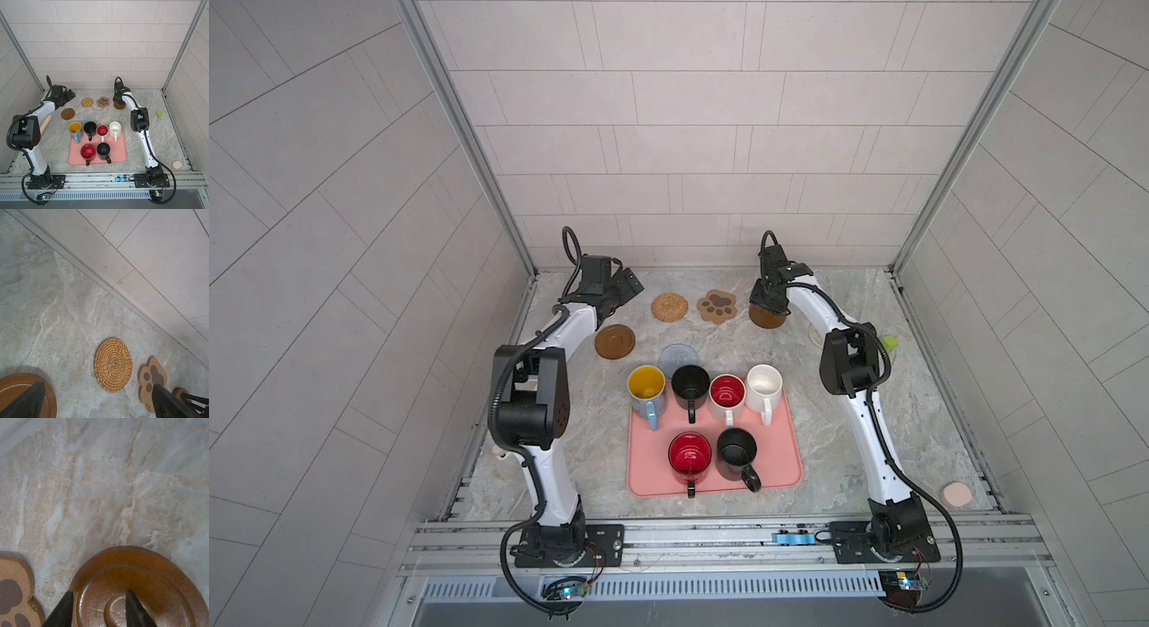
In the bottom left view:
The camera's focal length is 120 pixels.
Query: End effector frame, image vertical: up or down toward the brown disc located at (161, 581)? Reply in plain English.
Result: From the wrist cam's viewpoint, getting the tool on the brown disc located at (161, 581) means going up.
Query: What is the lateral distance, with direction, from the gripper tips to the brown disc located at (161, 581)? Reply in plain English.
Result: The lateral offset of the brown disc located at (161, 581) from the gripper fingertips is 47 mm right.
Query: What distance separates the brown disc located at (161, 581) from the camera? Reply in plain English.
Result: The depth of the brown disc located at (161, 581) is 83 mm.
